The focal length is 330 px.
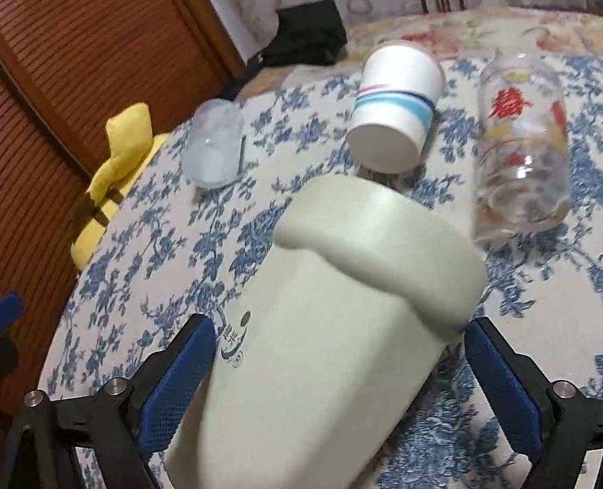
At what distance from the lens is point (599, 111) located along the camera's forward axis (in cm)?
17.1

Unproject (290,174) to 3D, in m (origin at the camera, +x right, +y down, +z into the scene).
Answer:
(-0.010, -0.059, 0.274)

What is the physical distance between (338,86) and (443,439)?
0.341m

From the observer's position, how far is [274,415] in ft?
0.292

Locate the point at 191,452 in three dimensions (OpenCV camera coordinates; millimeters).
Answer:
(-41, 74, 96)

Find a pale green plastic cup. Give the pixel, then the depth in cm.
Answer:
(344,344), 9.1 cm

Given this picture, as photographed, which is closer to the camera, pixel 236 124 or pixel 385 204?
pixel 385 204

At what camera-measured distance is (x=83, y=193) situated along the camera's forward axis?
30.55 inches

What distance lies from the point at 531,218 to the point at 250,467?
17.3 cm

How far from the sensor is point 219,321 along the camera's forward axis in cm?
21.7

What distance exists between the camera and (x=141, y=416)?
68mm

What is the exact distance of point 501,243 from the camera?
16.1 cm

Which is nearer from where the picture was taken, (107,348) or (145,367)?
(145,367)

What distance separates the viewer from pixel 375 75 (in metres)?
0.207

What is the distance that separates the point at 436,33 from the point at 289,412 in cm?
120.5

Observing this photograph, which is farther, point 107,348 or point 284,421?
point 107,348

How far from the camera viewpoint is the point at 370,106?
19.6cm

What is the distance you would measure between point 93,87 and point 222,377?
0.976 m
